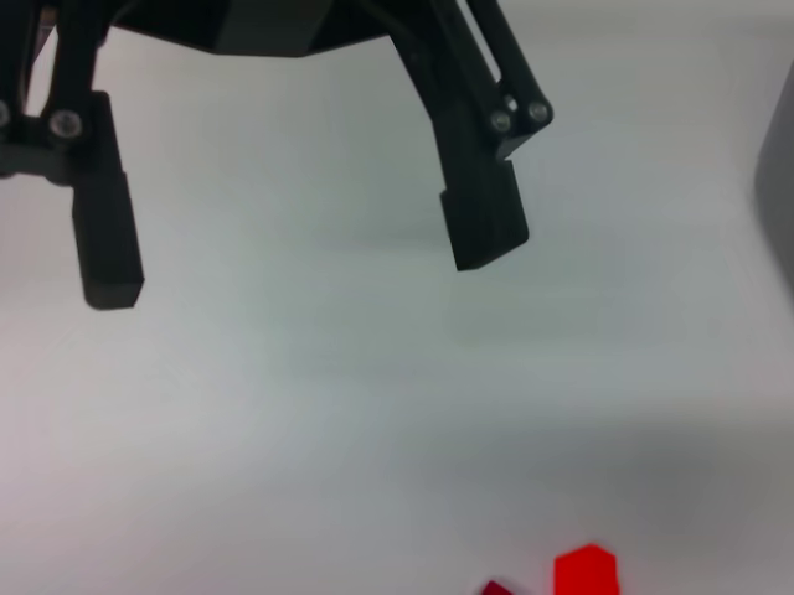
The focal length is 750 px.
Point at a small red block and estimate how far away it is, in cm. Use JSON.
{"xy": [583, 574], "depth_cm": 22.0}
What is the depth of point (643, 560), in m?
0.224
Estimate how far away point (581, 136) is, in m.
0.382
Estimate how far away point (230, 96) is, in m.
0.406
